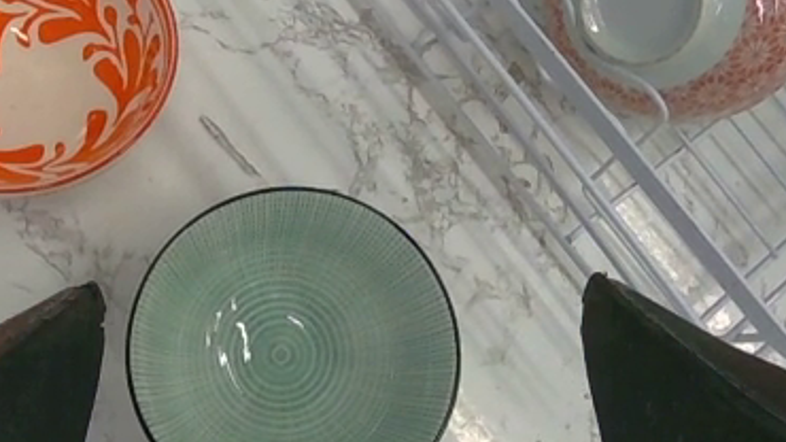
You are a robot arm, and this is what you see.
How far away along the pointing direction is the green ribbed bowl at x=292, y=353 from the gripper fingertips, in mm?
78
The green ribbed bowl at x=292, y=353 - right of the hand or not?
No
